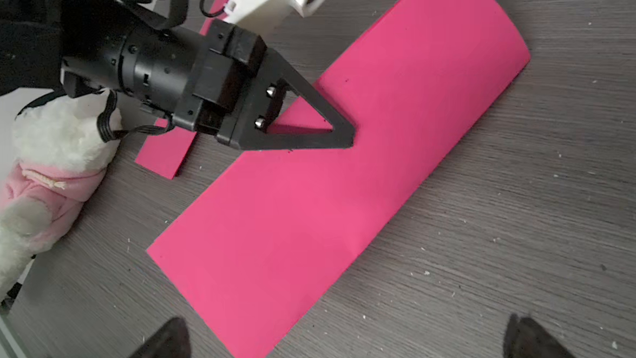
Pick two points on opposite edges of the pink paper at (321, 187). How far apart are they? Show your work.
True size ≈ 29.0 cm
Edges: (197, 312), (501, 8)
Size in the image = sqrt((501 - 197)^2 + (312 - 8)^2) = 430 px
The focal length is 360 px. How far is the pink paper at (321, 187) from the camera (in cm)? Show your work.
Depth = focal length * true size / size in the image = 360 * 29.0 / 430 = 24.3 cm
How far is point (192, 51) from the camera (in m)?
0.236
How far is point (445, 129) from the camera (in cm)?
26.4
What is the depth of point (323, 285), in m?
0.247
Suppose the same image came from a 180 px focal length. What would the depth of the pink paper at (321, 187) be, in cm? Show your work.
Depth = focal length * true size / size in the image = 180 * 29.0 / 430 = 12.1 cm
